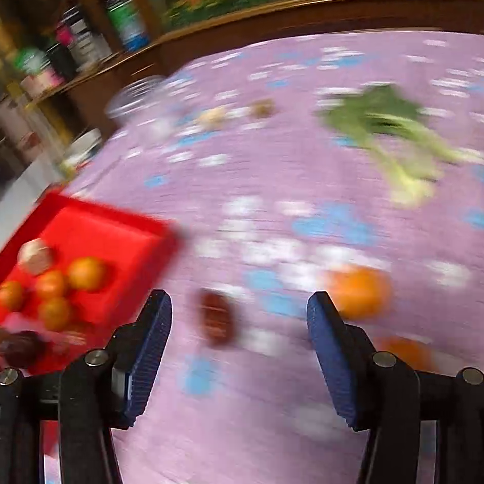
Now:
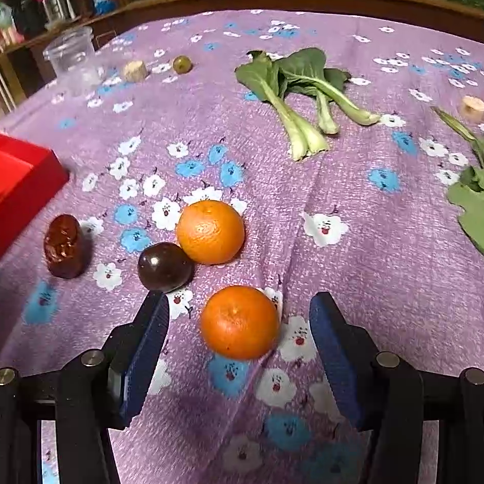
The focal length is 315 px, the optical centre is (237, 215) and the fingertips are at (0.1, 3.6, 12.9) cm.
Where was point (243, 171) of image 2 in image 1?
[369, 227]
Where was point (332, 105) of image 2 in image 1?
[418, 143]
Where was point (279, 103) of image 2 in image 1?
[379, 150]
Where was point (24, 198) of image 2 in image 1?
[146, 271]
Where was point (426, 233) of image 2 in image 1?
out of view
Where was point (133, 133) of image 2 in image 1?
[238, 191]
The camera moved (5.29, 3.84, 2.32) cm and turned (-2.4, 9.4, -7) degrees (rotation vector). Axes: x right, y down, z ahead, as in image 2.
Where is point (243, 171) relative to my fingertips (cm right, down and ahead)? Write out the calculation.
Same point in image 1: (369, 227)
Lens distortion: too large to triangulate
Estimated depth ≈ 21.2 cm
Right of the camera = (x − centre x) × depth ÷ focal length = (243 − 237) × 21.2 ÷ 315 = 0.4 cm
Down from the camera = (y − centre y) × depth ÷ focal length = (171 − 215) × 21.2 ÷ 315 = -3.0 cm
Offset = (right, down, depth) − fingertips = (0.4, -3.0, 21.2) − (0.1, 3.6, 12.9) = (0.3, -6.6, 8.3) cm
If I closed now, would that point be between the fingertips? no
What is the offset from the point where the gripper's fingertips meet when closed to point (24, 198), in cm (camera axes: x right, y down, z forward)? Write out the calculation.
Same point in image 1: (146, 271)
Lens distortion: too large to triangulate
Estimated depth ≈ 20.8 cm
Right of the camera ≈ -16.9 cm
Down from the camera ≈ -1.3 cm
Offset = (right, down, depth) − fingertips = (-16.9, -1.3, 20.8) − (0.1, 3.6, 12.9) = (-17.0, -4.9, 7.9) cm
If I closed now, would that point be between the fingertips? no
